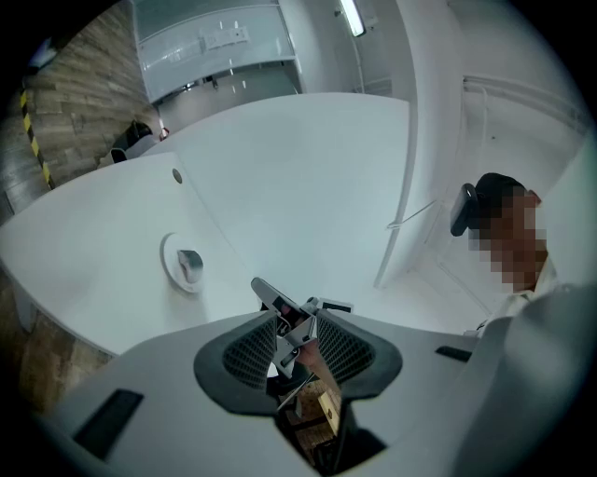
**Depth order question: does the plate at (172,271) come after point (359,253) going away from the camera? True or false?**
False.

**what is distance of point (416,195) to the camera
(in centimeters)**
Around 114.8 centimeters.

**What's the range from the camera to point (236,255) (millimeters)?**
I'd estimate 802 millimeters.

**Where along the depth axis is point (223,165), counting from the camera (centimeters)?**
I'd estimate 53.1 centimeters.

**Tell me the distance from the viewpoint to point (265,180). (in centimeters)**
The camera is 64.6 centimeters from point (265,180).

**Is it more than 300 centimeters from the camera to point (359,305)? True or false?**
False.

